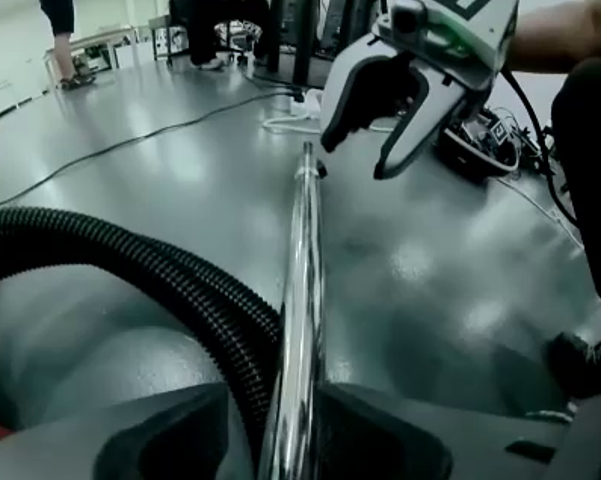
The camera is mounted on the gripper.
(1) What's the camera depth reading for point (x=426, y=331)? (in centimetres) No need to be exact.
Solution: About 24 cm
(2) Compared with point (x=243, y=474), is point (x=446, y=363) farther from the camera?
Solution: Yes
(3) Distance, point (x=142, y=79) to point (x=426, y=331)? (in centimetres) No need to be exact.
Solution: About 194 cm
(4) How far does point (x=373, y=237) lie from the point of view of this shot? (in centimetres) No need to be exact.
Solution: About 34 cm
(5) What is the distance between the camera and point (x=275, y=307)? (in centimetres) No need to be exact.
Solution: About 23 cm
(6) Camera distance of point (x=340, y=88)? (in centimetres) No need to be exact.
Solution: About 18 cm
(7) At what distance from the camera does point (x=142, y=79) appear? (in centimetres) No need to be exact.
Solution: About 118 cm
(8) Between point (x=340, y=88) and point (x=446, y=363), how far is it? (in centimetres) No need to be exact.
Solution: About 30 cm
